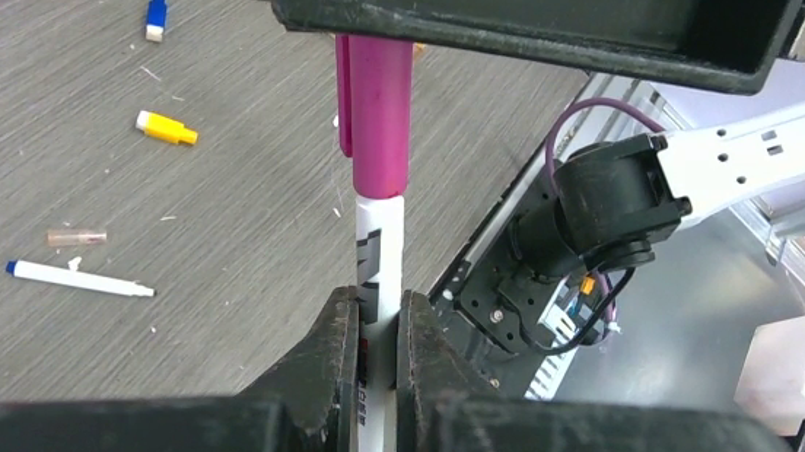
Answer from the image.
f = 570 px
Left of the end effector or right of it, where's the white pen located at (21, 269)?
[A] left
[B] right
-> A
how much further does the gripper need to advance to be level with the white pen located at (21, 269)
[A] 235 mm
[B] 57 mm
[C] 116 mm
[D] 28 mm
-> C
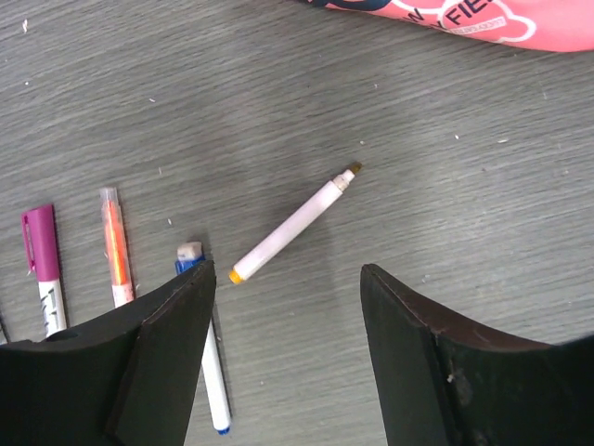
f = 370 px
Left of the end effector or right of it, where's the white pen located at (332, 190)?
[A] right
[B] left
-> A
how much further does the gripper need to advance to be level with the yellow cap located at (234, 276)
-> 19 mm.
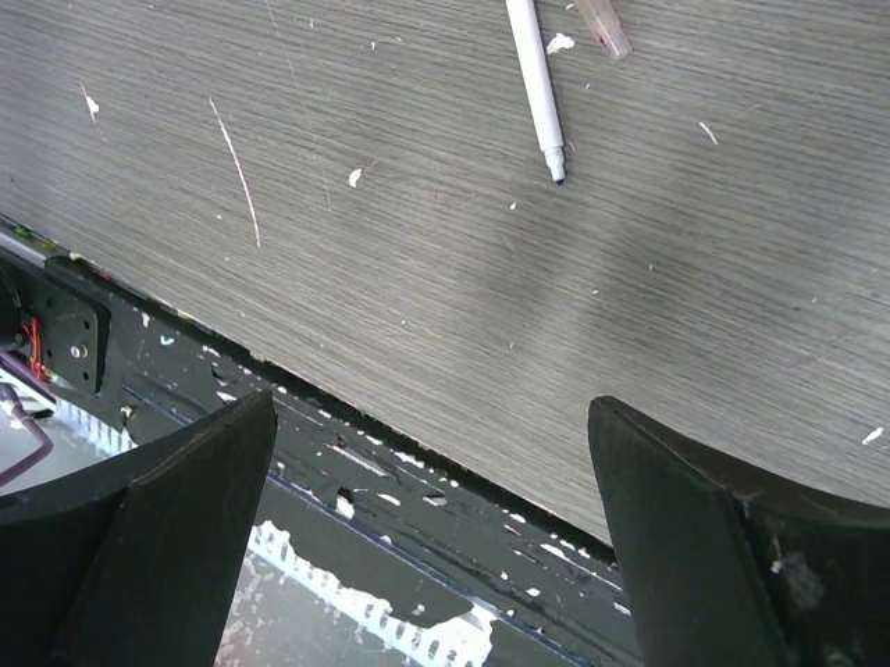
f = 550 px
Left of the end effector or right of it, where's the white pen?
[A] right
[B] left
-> A
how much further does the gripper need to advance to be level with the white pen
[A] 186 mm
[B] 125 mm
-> B
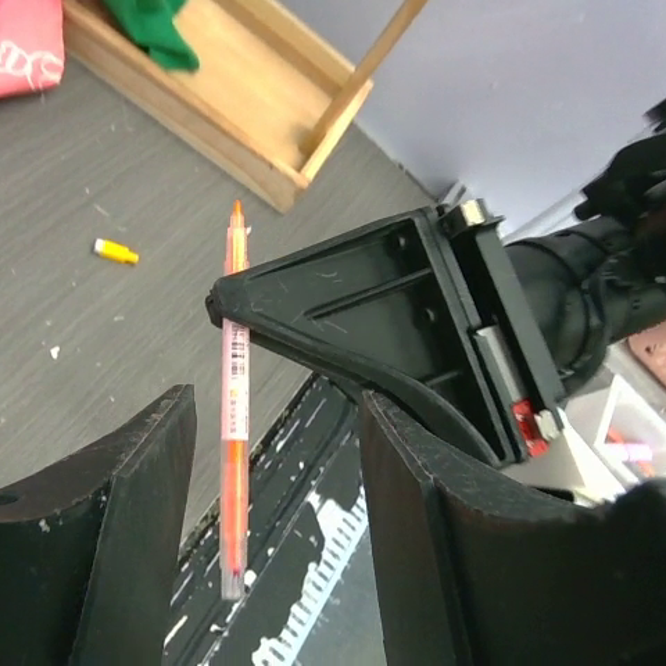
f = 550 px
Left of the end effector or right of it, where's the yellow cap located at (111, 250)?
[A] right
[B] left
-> B
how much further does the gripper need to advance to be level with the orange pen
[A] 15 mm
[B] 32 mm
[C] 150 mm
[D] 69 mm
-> B
